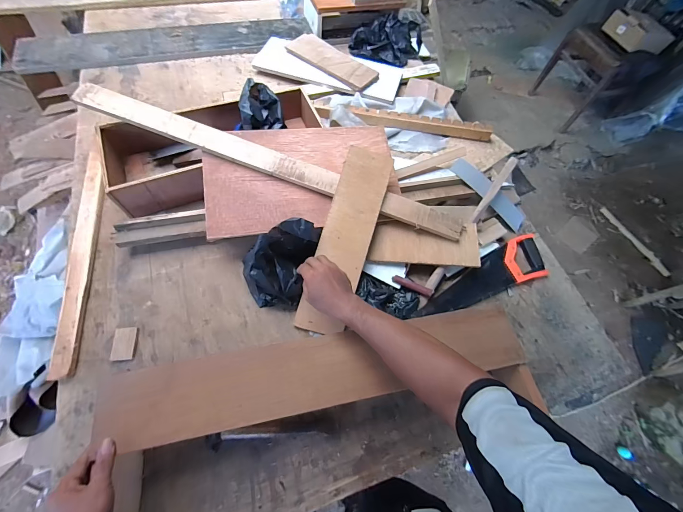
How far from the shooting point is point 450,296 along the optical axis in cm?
74.5

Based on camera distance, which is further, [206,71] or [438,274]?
[206,71]

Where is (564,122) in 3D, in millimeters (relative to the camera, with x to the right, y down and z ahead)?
(1468, -883, 1985)

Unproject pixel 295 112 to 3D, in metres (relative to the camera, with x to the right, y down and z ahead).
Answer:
(-0.143, -0.452, 0.948)

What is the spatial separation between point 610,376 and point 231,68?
1.446 meters

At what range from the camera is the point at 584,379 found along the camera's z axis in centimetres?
69.4

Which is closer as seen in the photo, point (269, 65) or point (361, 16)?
point (269, 65)

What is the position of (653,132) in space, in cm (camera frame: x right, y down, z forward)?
(206.5, -81.9, 199.6)

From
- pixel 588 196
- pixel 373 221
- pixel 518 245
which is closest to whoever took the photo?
pixel 373 221

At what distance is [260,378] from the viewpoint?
54.0 centimetres

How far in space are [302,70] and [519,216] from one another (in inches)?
33.96

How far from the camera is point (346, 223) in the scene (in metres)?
0.715

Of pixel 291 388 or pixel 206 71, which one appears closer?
pixel 291 388

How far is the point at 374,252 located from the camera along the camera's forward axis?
75.0 centimetres

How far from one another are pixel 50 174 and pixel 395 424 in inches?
63.15

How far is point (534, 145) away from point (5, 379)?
2.839 m

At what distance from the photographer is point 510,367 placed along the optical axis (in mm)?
604

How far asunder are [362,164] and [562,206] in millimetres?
1708

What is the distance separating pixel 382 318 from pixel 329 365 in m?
0.145

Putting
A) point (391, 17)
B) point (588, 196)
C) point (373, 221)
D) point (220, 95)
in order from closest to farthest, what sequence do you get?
1. point (373, 221)
2. point (220, 95)
3. point (391, 17)
4. point (588, 196)

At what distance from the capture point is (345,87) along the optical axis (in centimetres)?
102.7

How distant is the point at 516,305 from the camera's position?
768mm

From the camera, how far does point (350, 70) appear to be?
3.362ft
